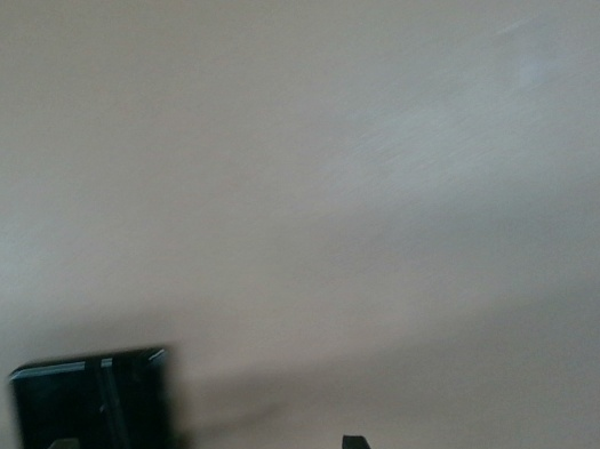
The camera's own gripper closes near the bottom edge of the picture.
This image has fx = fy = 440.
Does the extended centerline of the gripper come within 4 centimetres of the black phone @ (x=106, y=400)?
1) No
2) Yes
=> 1
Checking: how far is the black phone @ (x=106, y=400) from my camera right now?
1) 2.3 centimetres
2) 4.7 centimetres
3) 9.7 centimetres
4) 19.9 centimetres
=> 4
